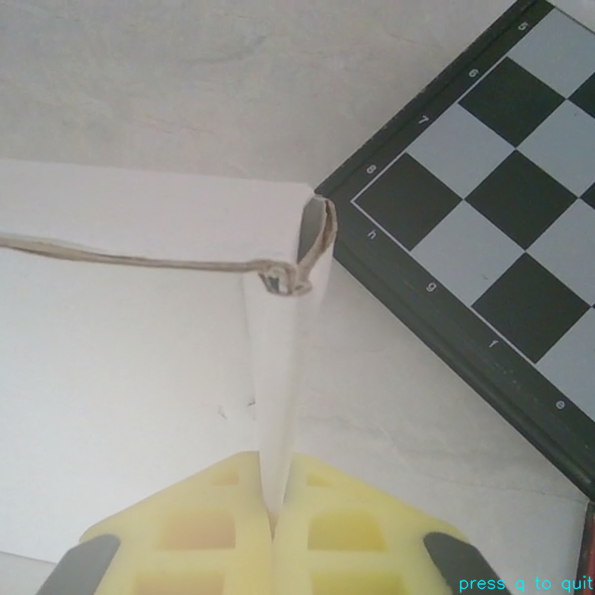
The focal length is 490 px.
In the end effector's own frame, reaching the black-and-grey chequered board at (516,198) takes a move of 5.0 inches right, 0.4 inches up and 6.9 inches forward.
